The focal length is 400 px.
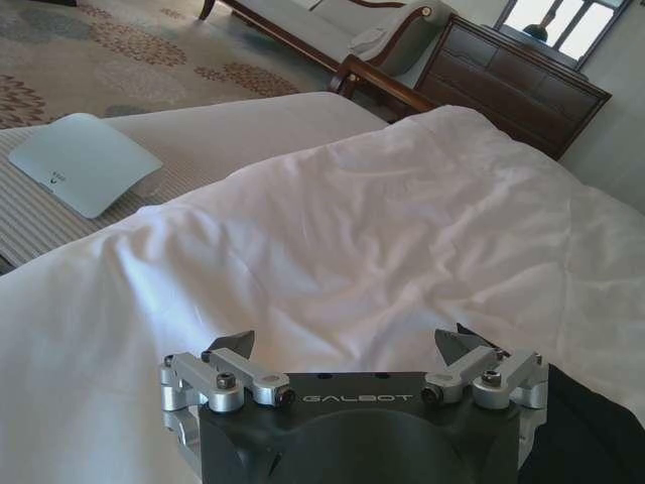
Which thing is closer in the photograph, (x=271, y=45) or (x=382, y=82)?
(x=382, y=82)

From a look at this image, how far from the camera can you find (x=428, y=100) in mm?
1564

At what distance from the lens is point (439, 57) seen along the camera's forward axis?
2.801m

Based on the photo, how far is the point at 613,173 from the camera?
2.941 m

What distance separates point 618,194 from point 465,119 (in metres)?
2.381

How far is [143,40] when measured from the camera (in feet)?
7.998

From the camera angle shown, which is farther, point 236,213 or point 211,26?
point 211,26

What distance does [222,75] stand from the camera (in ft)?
8.273

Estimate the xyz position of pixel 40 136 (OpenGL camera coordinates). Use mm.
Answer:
(-463, 180, -645)

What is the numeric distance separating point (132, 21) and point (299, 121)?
6.986ft

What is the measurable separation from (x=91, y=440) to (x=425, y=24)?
3023mm

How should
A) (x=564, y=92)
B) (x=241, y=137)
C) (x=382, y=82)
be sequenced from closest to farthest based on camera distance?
1. (x=241, y=137)
2. (x=382, y=82)
3. (x=564, y=92)

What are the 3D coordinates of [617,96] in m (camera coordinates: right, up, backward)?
(2.063, 1.060, -2.778)

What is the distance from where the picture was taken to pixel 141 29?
8.421 ft

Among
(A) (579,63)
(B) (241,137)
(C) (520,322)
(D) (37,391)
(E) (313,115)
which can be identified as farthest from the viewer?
(A) (579,63)

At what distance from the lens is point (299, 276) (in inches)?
16.62

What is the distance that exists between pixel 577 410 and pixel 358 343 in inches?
9.53

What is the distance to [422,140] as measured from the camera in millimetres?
918

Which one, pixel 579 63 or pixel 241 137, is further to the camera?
pixel 579 63

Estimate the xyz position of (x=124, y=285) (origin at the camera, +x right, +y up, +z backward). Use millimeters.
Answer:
(-154, -30, -306)

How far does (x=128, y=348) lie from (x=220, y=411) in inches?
7.35

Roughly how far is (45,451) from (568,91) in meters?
3.063

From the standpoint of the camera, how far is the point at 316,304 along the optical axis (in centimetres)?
41.1
